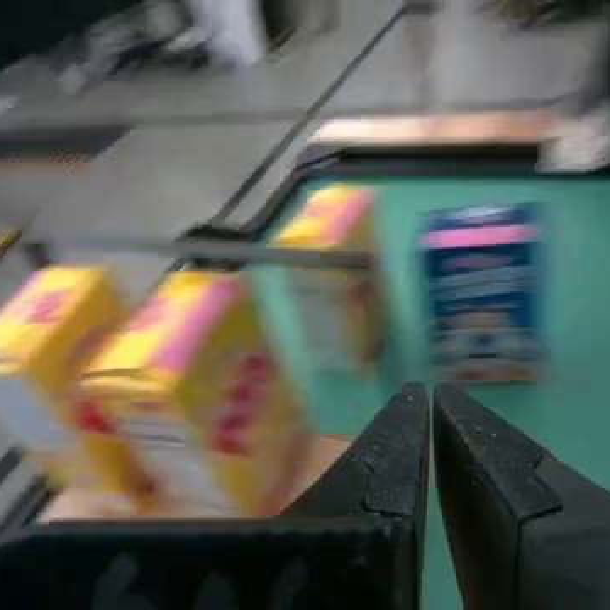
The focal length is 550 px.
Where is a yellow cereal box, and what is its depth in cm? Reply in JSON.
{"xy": [188, 380], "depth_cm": 21.9}
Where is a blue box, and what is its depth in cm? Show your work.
Location: (478, 239)
Endpoints: (430, 296), (538, 291)
Size in pixels = √((538 − 430)² + (296 − 291)²) = 108 px
True size ≈ 6.5 cm
Distance from the camera = focal length × true size / size in pixels = 550 × 6.5 / 108 = 33.1 cm
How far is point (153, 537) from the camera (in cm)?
3.5
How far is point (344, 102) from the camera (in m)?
3.122
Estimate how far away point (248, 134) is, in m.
3.019
